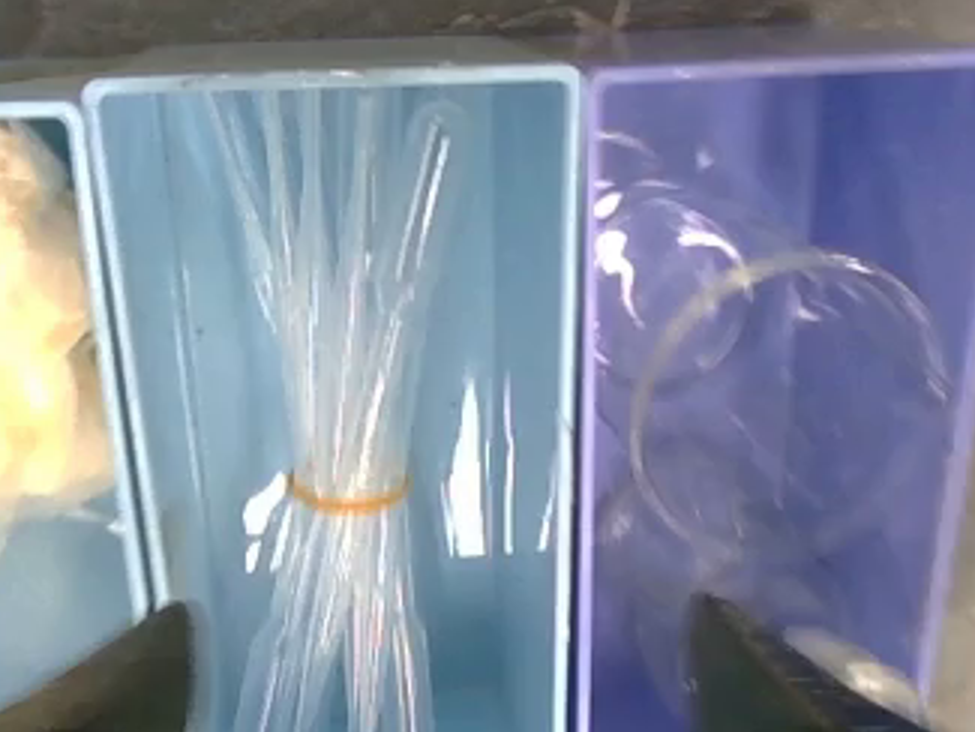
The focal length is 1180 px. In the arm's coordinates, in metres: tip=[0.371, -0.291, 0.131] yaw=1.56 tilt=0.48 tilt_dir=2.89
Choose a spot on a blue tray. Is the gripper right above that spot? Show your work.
Blue tray: at (334, 79)
Going straight down, the gripper lands at: (381, 347)
Offset right in the image ≈ -0.010 m
Offset up in the image ≈ 0.061 m
Image right, in the arm's axes = (cos(yaw), sin(yaw)) = (cos(1.56), sin(1.56)) = (0.011, 1.000)
Image up, in the arm's axes = (-sin(yaw), cos(yaw)) = (-1.000, 0.011)
Move = offset right × image right + offset up × image up = -0.010 × (0.011, 1.000) + 0.061 × (-1.000, 0.011) = (-0.061, -0.009) m
Goal = tip + move = (0.371, -0.291) + (-0.061, -0.009) = (0.310, -0.300) m
Length of the move = √((-0.061)² + (-0.009)²) = 0.062 m
Lined up (within 0.02 m)? 0.062 ≥ 0.02, so no
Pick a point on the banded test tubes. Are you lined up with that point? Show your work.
Banded test tubes: at (334, 475)
Going straight down, the gripper lands at: (381, 347)
Offset right in the image ≈ -0.012 m
Offset up in the image ≈ -0.020 m
Image right, in the arm's axes = (cos(yaw), sin(yaw)) = (cos(1.56), sin(1.56)) = (0.011, 1.000)
Image up, in the arm's axes = (-sin(yaw), cos(yaw)) = (-1.000, 0.011)
Move = offset right × image right + offset up × image up = -0.012 × (0.011, 1.000) + (-0.020) × (-1.000, 0.011) = (0.020, -0.012) m
Goal = tip + move = (0.371, -0.291) + (0.020, -0.012) = (0.391, -0.303) m
Length of the move = √(0.020² + (-0.012)²) = 0.023 m
Lined up (within 0.02 m)? 0.023 ≥ 0.02, so no
